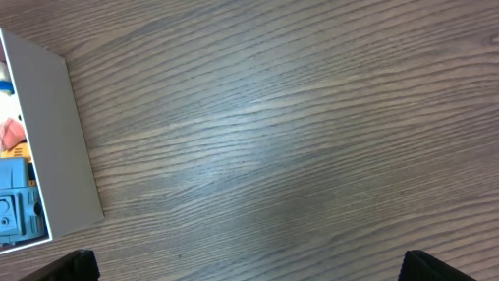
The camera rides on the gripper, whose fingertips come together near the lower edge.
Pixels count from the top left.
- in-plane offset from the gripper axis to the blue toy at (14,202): Left by 21 centimetres, down by 9 centimetres
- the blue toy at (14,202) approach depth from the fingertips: 17 centimetres
